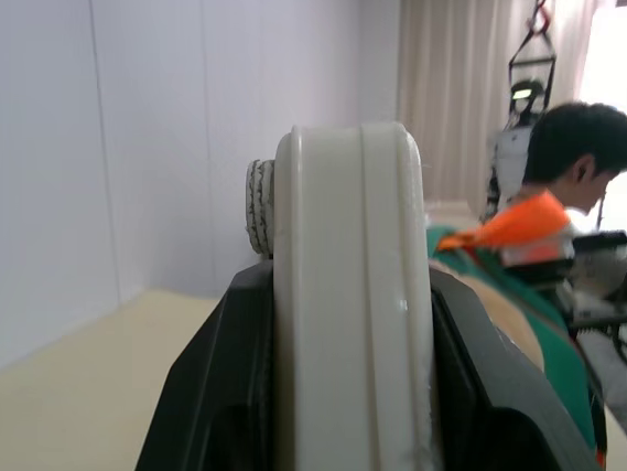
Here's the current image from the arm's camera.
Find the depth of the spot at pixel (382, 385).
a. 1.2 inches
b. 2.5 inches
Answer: b
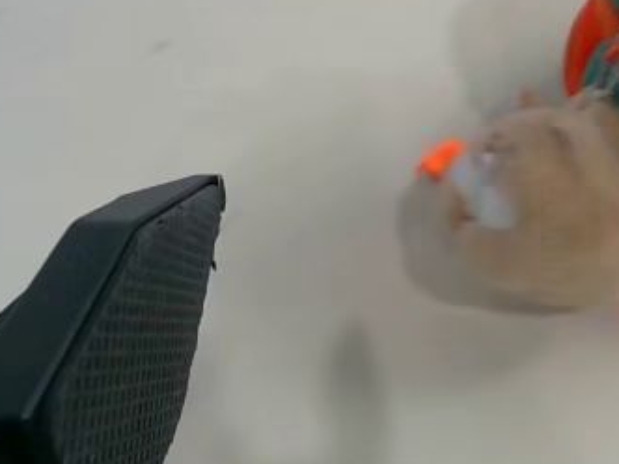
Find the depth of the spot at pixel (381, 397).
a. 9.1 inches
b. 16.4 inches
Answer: a
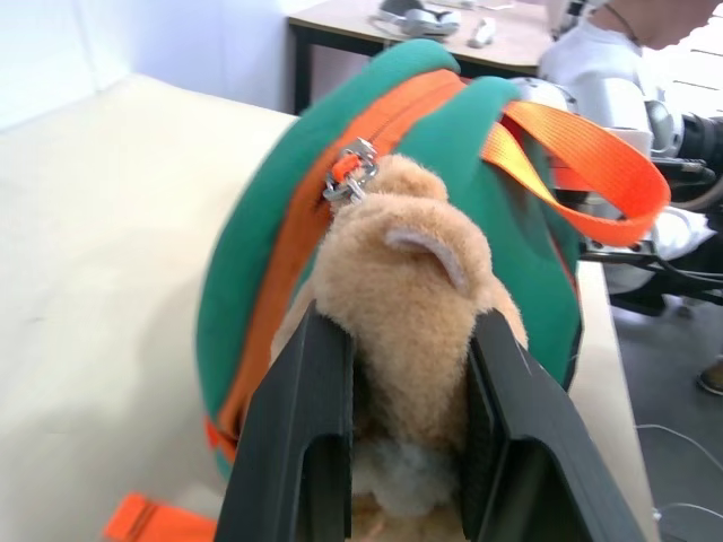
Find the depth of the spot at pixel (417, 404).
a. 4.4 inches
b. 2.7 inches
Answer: b
